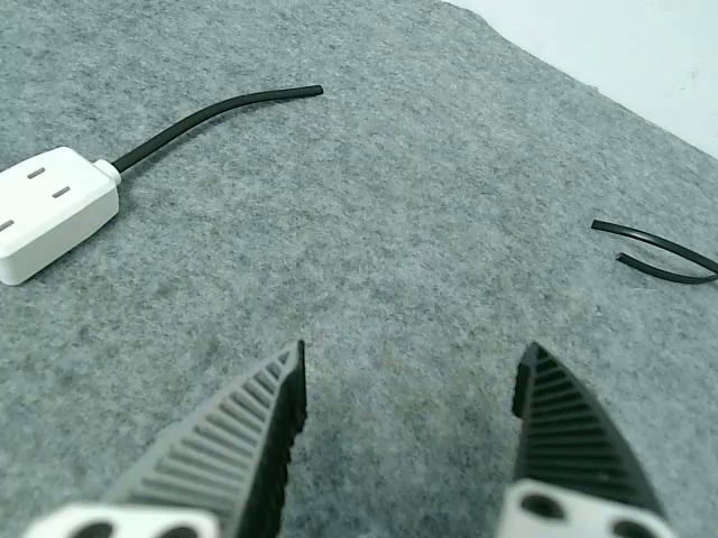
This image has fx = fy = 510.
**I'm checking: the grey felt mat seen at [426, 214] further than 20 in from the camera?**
no

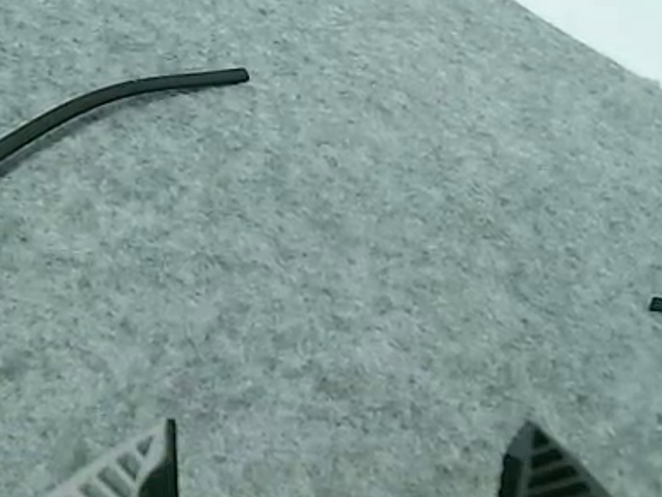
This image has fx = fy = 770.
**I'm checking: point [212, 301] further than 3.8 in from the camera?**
yes

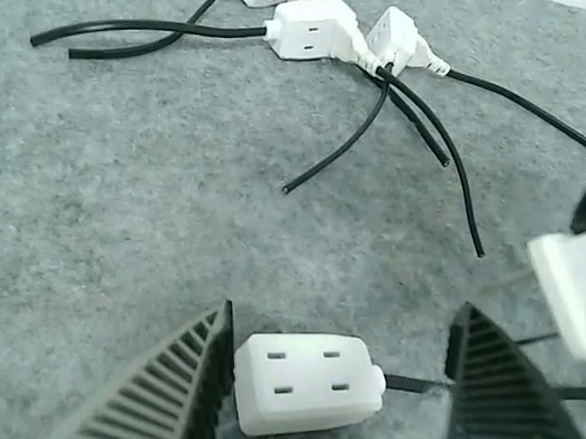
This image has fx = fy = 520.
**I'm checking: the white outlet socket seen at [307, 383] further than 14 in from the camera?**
no

